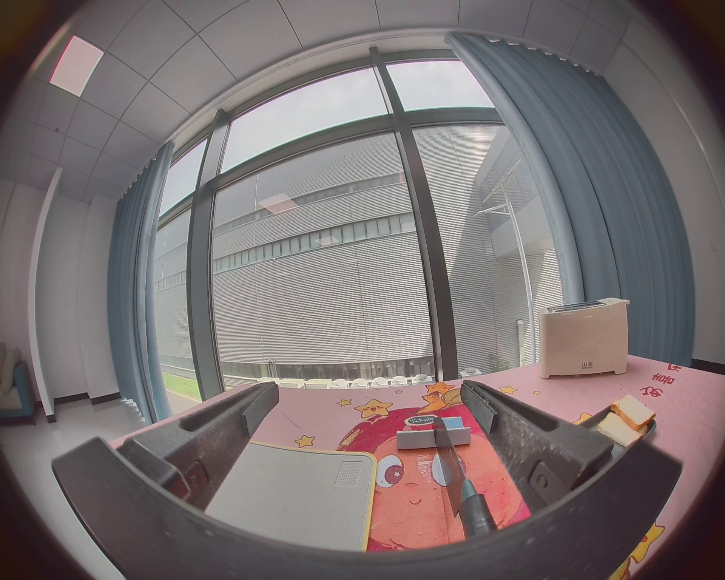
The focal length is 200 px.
Operator: What's the camera depth reading for the surface at [227, 201]? Round it.
Robot: Depth: 46 inches.
Operator: What's the camera depth reading for the surface at [420, 337]? Round it.
Robot: Depth: 33 inches.
Operator: What's the camera depth reading for the surface at [373, 307]? Round it.
Robot: Depth: 35 inches.
Operator: What's the camera depth reading for the surface at [426, 306]? Round it.
Robot: Depth: 33 inches.
